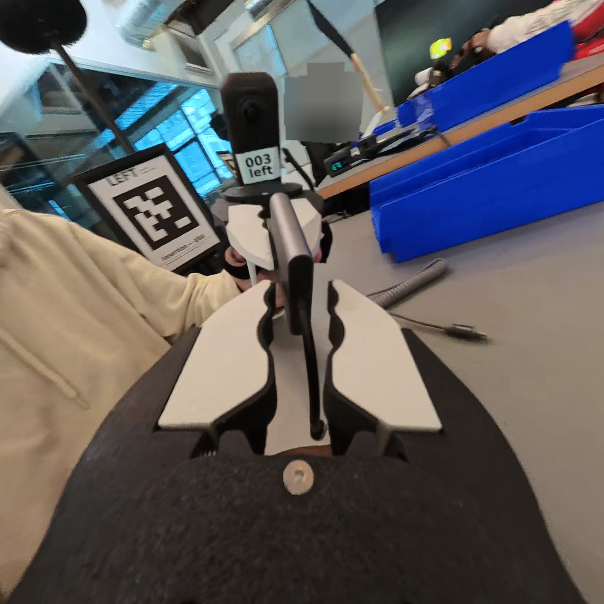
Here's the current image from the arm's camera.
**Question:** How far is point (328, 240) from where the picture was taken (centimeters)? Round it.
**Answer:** 26 centimeters

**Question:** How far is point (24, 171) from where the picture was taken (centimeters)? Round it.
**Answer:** 324 centimeters

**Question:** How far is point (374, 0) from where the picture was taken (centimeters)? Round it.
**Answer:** 351 centimeters

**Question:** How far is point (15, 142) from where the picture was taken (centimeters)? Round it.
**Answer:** 297 centimeters

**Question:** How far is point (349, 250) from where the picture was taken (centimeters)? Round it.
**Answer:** 55 centimeters

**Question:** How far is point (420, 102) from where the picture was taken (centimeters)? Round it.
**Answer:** 71 centimeters

